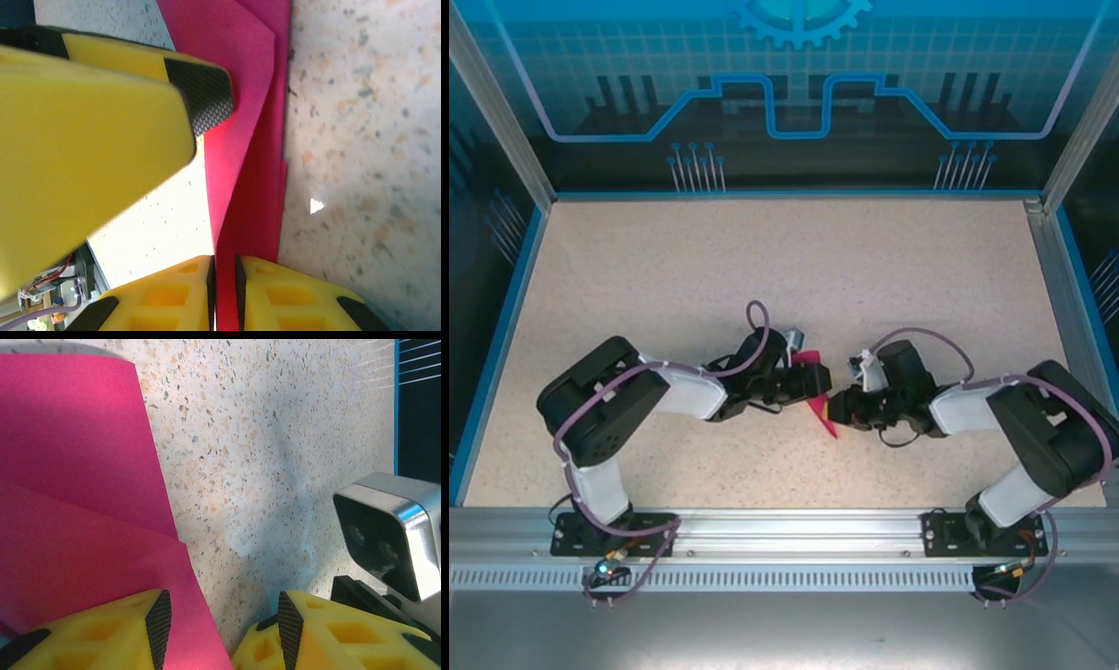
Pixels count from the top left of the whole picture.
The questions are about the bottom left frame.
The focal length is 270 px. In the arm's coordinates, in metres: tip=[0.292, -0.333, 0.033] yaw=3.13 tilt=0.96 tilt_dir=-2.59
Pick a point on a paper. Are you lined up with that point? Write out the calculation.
Paper: pixel (76, 511)
Going straight down, the gripper lands at: (187, 590)
Offset right in the picture ≈ -0.041 m
Offset up in the picture ≈ 0.033 m
Picture right, in the arm's axes = (cos(yaw), sin(yaw)) = (cos(3.13), sin(3.13)) = (-1.000, 0.012)
Picture up, in the arm's axes = (-sin(yaw), cos(yaw)) = (-0.012, -1.000)
Move = offset right × picture right + offset up × picture up = -0.041 × (-1.000, 0.012) + 0.033 × (-0.012, -1.000) = (0.041, -0.033) m
New position = tip + move = (0.292, -0.333) + (0.041, -0.033) = (0.333, -0.366) m
Length of the move = √(0.041² + (-0.033)²) = 0.053 m
Lined up (within 0.02 m)? 0.053 ≥ 0.02, so no
